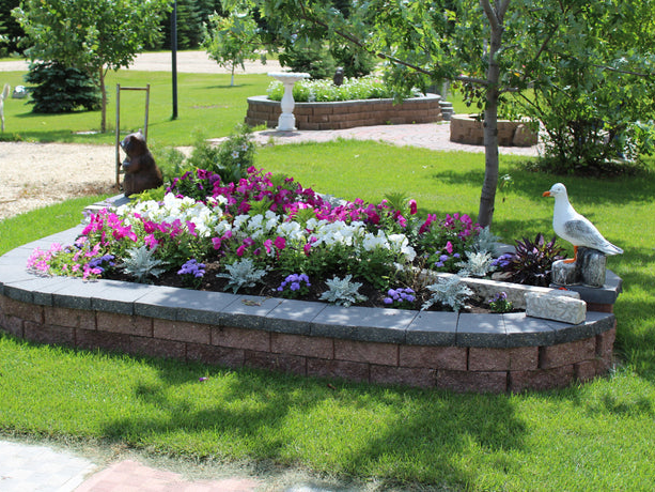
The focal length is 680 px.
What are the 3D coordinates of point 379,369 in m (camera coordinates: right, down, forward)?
(0.30, 0.71, 3.91)

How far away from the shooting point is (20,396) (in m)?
3.71

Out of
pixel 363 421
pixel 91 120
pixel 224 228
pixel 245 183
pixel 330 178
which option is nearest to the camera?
pixel 363 421

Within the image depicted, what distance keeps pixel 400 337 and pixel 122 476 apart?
1.60m

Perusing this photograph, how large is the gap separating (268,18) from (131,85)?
24.4m

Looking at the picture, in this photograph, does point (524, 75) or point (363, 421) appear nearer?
point (363, 421)

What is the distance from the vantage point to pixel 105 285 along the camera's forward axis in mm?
4491

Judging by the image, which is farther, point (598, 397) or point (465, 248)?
point (465, 248)

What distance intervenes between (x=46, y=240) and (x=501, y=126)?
1021 cm

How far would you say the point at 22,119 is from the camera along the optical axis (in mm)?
19696

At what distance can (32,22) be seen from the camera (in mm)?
15417

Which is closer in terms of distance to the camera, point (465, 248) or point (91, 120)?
point (465, 248)

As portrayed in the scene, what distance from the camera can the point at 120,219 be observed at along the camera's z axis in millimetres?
5366

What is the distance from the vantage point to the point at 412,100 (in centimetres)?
1720

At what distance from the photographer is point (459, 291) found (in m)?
4.23

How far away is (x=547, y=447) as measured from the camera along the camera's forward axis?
10.8 ft

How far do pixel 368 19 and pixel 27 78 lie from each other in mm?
19495

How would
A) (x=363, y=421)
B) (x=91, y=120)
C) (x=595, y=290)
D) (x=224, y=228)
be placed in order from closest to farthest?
1. (x=363, y=421)
2. (x=595, y=290)
3. (x=224, y=228)
4. (x=91, y=120)

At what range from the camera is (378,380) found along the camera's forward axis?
392 centimetres

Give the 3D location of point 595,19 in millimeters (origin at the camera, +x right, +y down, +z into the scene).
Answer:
(2031, -1712, 5146)

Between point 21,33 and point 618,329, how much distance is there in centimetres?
4556

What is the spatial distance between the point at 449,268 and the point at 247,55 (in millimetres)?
2495

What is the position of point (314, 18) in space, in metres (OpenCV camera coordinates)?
(-0.10, -1.73, 5.17)
